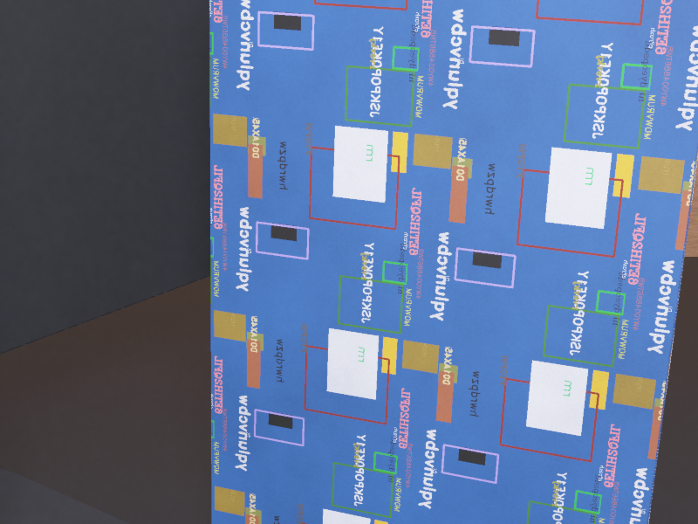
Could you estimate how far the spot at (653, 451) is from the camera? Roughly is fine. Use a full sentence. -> The scene depth at the spot at (653, 451) is 41 cm.
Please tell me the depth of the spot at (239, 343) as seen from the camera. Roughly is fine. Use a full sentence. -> The scene depth at the spot at (239, 343) is 46 cm.
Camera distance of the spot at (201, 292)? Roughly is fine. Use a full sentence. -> Measured from the camera, the spot at (201, 292) is 89 cm away.
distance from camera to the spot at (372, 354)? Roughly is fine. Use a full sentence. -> In this image, the depth of the spot at (372, 354) is roughly 44 cm.
